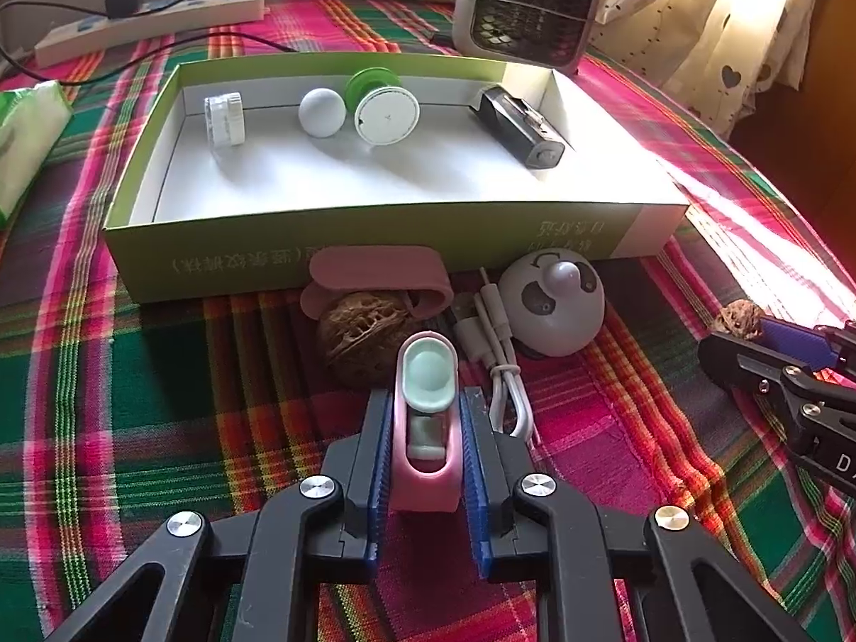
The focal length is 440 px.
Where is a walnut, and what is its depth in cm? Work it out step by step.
Location: (362, 335)
Edges: (331, 369), (411, 303)
Size in the image = √((411 − 331)² + (369 − 303)²) = 104 px
Physical size ≈ 3.1 cm
Distance = focal length × physical size ÷ size in the image = 440 × 3.1 ÷ 104 = 13.1 cm
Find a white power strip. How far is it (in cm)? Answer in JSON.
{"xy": [154, 21], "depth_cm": 30.6}
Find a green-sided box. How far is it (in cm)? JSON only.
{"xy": [353, 248], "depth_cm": 13.9}
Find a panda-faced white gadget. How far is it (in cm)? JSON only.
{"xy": [555, 301], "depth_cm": 14.8}
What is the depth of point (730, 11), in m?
0.58
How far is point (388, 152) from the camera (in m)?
0.22
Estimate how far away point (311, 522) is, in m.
0.07
